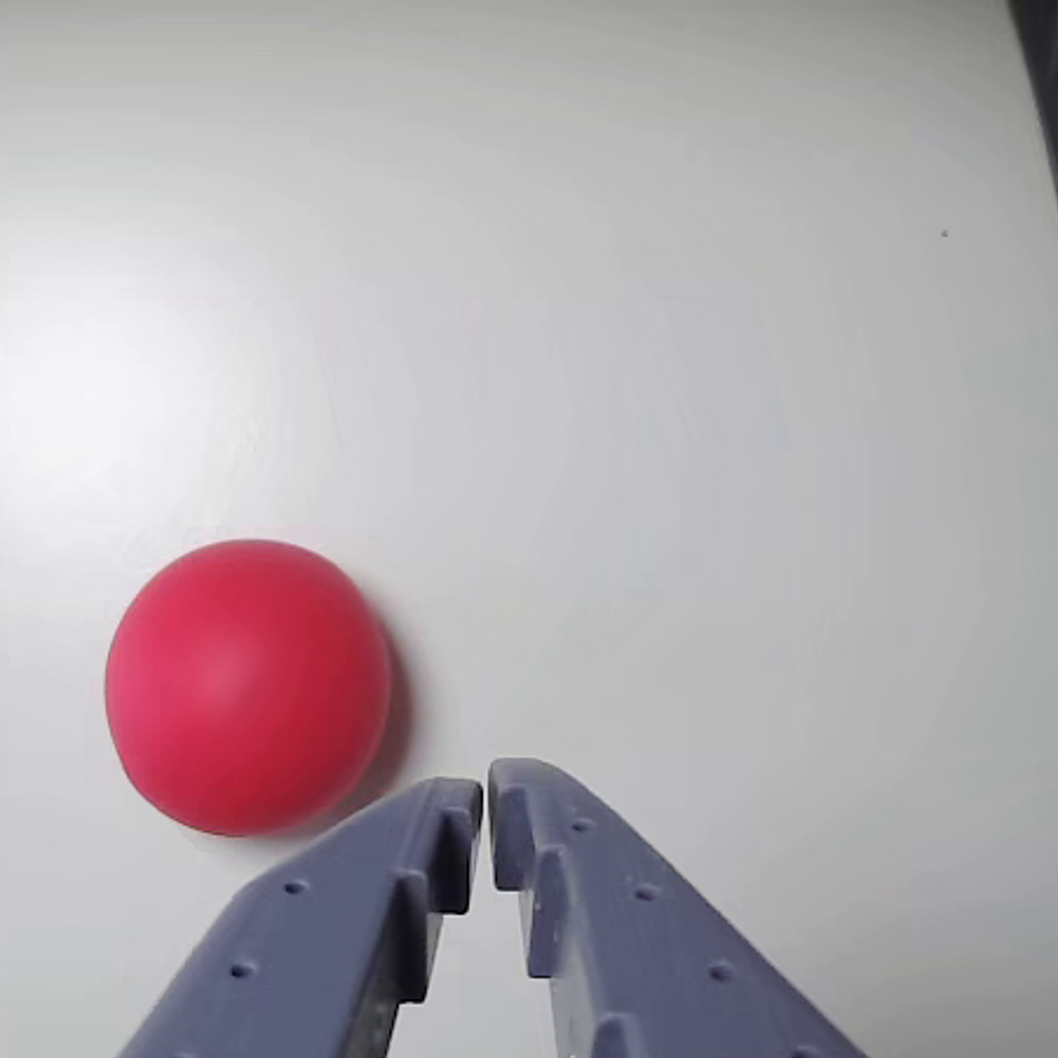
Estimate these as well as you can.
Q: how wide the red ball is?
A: The real-world width of the red ball is close to 6 cm.
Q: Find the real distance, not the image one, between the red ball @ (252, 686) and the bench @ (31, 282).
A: Going straight from the red ball to the bench covers 13 cm.
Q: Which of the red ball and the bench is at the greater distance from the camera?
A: Of the red ball and the bench, the more distant from the viewpoint is the bench.
